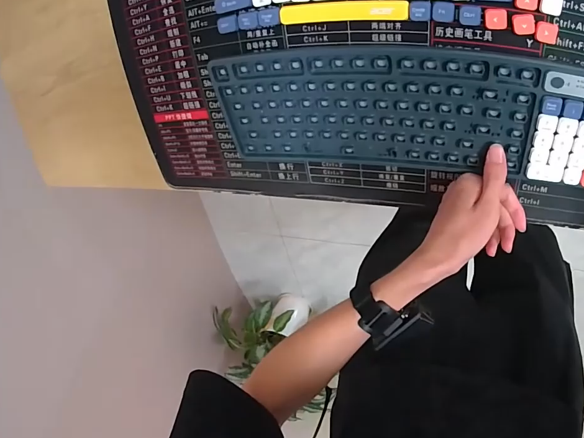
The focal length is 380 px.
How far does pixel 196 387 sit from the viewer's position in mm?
320

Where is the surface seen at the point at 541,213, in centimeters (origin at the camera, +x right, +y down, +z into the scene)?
(26.4, -1.1, 34.5)

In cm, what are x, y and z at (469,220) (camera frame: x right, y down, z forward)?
(15.9, 0.0, 31.7)

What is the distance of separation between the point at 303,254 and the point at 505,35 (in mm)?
1709

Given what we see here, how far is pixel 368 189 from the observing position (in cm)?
43.0

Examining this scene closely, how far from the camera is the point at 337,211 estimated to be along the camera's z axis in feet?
5.32

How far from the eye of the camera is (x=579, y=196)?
31.1 cm

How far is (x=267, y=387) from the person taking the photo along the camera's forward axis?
1.178ft

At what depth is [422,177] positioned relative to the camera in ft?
1.26

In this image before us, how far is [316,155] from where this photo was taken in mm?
416

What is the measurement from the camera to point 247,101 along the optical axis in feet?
1.27

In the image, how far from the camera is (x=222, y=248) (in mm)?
2108

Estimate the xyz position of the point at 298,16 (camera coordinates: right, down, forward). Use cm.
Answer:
(-0.7, -17.9, 30.9)

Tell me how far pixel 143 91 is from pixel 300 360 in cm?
38.1
